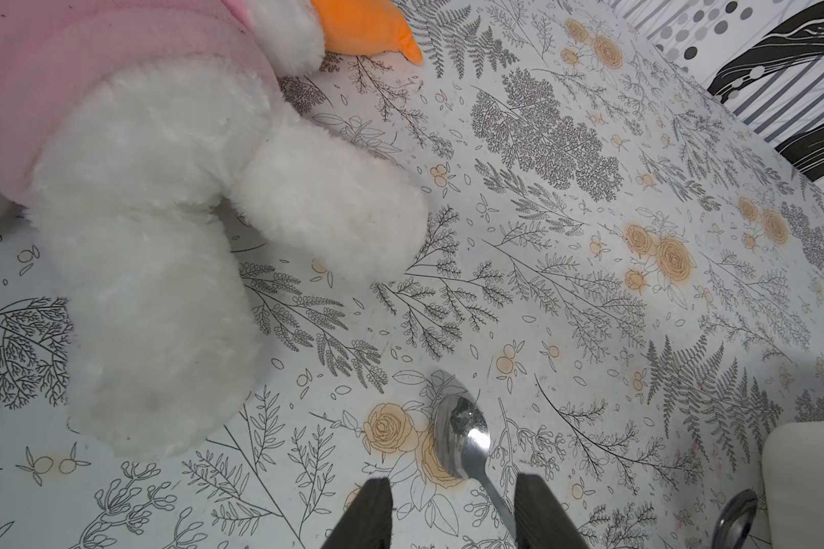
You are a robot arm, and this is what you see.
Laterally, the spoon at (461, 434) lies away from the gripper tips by 0.7 centimetres right.
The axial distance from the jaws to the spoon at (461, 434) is 8.2 centimetres.
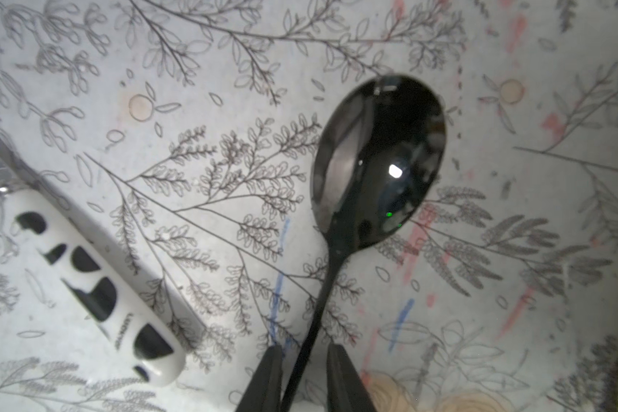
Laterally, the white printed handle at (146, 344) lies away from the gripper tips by 5.4 centimetres left.
